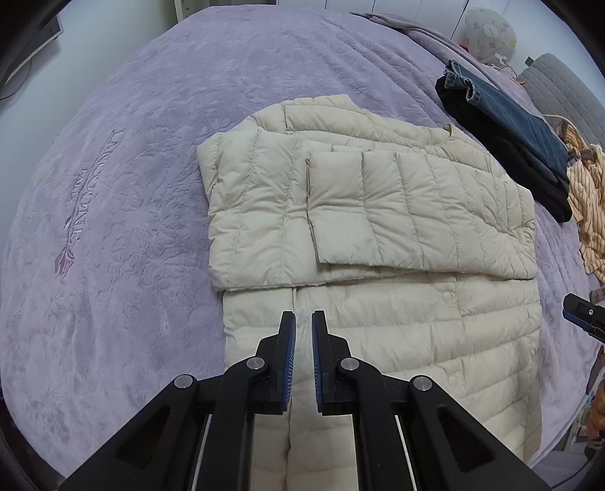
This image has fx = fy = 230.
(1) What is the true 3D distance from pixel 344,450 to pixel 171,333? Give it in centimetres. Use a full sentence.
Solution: The straight-line distance between pixel 344,450 and pixel 171,333 is 17.5 centimetres.
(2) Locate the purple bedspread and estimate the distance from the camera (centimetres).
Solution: 114,188, 21.3 centimetres
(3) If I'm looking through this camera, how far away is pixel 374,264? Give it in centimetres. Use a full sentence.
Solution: Seen from the camera, pixel 374,264 lies at a depth of 18.8 centimetres.
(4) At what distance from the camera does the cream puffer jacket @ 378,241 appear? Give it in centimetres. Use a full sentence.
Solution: The distance from the camera to the cream puffer jacket @ 378,241 comes out to 19.5 centimetres.
